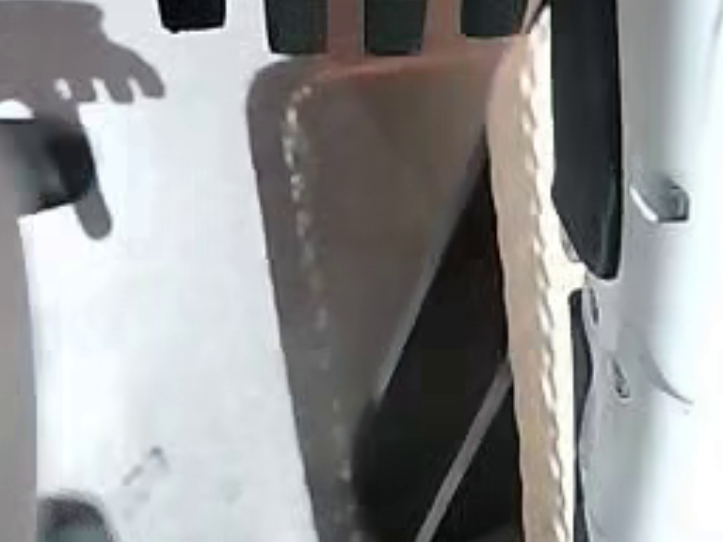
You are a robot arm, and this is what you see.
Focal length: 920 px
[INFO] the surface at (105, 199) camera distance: 0.654 meters.
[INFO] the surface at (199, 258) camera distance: 0.685 meters.
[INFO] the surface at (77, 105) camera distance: 0.636 meters.
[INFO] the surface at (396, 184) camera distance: 0.741 meters.
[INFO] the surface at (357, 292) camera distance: 0.737 meters.
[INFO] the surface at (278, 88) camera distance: 0.694 meters.
